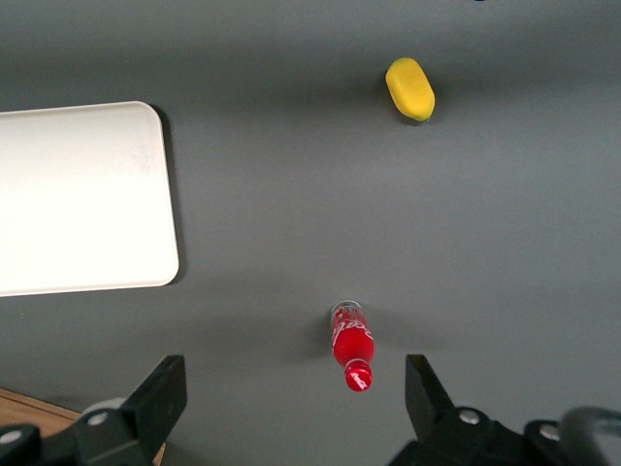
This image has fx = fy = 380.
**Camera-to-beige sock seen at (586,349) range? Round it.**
Beige sock not visible.

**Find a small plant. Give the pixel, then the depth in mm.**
Not in view.

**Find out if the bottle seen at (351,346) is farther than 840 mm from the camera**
No.

